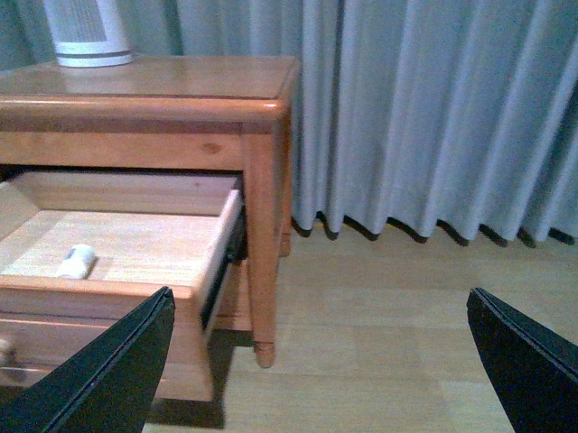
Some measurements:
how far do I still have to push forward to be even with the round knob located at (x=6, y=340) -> 14.7 cm
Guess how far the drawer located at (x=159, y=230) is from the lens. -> 48.9 cm
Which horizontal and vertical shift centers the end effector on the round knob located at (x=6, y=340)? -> Left by 26.2 cm; down by 18.4 cm
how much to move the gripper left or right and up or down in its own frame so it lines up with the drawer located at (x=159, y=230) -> Left by 18.6 cm; down by 18.7 cm
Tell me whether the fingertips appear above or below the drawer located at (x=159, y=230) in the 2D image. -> Below
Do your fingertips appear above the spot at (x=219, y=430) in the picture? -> Yes
